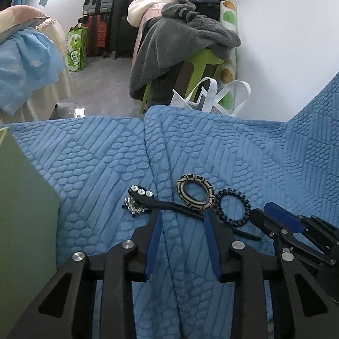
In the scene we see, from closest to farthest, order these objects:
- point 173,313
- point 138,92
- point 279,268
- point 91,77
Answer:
point 279,268, point 173,313, point 138,92, point 91,77

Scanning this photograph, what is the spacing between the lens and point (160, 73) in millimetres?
617

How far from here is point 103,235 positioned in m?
0.150

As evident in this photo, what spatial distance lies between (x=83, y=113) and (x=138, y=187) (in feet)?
2.727

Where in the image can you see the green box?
[19, 203]

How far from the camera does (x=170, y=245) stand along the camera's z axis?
0.515ft

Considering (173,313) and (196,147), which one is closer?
(173,313)

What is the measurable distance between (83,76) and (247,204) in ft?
4.309

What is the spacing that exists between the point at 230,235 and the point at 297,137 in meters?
0.364

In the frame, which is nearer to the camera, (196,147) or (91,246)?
(91,246)

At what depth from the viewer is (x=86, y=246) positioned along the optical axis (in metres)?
0.140

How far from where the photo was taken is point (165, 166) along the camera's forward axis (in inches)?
7.65

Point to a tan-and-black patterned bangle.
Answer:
(195, 193)

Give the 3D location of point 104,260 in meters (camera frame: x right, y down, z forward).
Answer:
(-0.033, 0.045, 0.070)

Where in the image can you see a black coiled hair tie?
(233,209)

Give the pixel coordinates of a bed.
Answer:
(8, 68)

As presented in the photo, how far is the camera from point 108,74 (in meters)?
1.038

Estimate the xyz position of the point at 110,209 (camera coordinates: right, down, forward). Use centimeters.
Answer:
(-6.3, 4.1, 16.6)

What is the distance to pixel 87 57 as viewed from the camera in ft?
3.740

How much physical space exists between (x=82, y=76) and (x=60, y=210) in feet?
4.044

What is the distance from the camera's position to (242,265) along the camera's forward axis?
61 millimetres

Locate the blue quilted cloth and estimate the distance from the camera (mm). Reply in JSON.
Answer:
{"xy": [239, 155], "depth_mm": 255}
